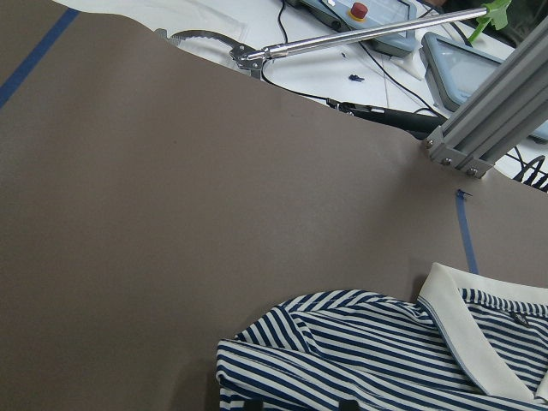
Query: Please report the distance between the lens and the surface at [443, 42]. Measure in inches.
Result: Roughly 32.5 in.
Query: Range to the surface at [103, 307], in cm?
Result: It's about 22.5 cm away.
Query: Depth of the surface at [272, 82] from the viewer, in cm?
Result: About 58.3 cm.
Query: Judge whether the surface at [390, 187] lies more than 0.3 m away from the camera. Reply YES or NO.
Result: YES
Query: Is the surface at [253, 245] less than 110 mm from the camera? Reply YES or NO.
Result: NO
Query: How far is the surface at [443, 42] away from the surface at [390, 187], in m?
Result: I'd say 0.605 m.
